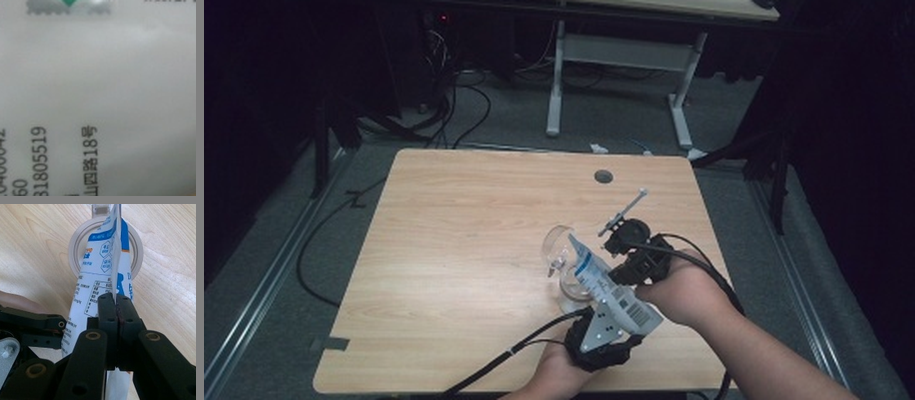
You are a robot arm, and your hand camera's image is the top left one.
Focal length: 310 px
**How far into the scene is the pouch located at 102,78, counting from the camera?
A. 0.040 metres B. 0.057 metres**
B

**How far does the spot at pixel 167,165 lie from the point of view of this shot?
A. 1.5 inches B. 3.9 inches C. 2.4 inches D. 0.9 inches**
C

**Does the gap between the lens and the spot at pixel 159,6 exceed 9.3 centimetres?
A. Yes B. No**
B

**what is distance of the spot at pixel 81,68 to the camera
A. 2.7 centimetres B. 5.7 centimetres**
B

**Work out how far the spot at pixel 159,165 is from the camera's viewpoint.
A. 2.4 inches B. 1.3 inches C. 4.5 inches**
A

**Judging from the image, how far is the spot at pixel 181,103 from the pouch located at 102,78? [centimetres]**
1.6 centimetres

